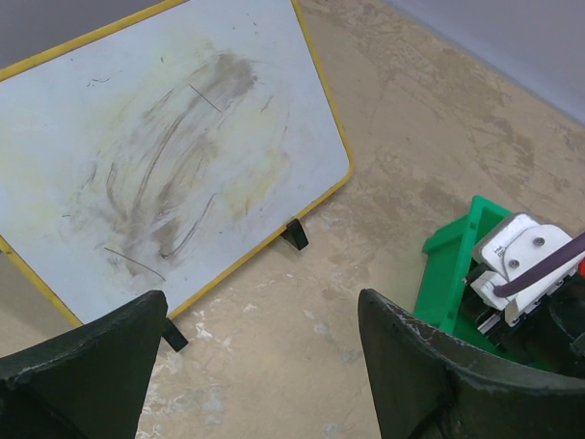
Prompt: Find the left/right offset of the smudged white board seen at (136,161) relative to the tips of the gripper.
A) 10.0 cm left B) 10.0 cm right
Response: A)

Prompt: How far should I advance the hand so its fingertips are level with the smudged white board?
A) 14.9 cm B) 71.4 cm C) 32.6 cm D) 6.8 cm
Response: A)

